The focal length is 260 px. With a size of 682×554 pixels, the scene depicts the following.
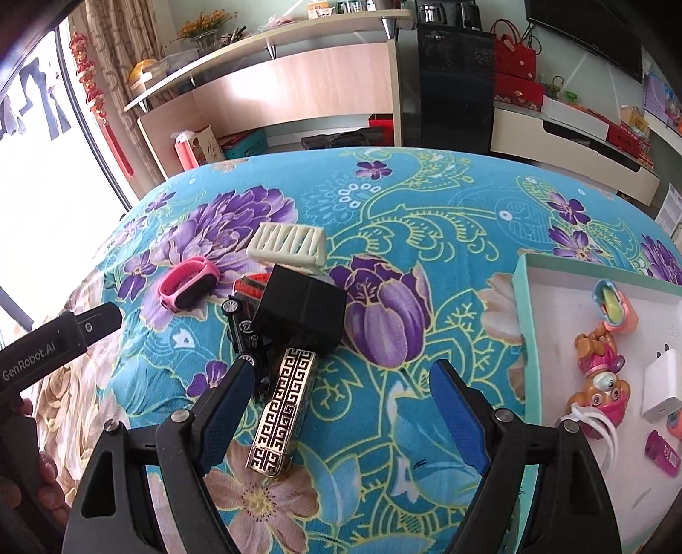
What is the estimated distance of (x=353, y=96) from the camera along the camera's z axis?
1.038m

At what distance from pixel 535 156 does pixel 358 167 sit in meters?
1.205

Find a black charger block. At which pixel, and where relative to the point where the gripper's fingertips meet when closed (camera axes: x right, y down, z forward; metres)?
(300, 313), offset (-0.023, -0.025, 0.016)

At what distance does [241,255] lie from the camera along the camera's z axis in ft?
0.774

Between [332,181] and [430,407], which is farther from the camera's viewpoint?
[332,181]

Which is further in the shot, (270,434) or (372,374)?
(372,374)

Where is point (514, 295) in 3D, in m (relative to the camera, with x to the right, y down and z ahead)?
(0.132, 0.002, 0.166)

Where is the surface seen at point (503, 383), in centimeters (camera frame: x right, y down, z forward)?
(10.1, 5.6, 13.2)

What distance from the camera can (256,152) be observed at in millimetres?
1418

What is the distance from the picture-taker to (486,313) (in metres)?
0.163

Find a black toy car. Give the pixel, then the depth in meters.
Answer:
[245, 330], 0.150 meters

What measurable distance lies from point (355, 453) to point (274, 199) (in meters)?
0.267

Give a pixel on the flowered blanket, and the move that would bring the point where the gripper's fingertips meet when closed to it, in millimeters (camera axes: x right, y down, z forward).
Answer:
(426, 204), offset (84, -123, 107)

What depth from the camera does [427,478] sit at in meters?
0.108

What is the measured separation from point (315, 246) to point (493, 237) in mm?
160

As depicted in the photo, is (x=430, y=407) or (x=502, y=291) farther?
(x=502, y=291)

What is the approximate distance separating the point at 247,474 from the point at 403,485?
0.292ft

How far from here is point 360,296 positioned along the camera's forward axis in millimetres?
190

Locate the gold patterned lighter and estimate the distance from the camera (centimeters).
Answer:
(283, 409), 13.3 centimeters

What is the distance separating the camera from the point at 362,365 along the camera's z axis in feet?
0.518

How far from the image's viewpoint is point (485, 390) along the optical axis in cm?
13.2
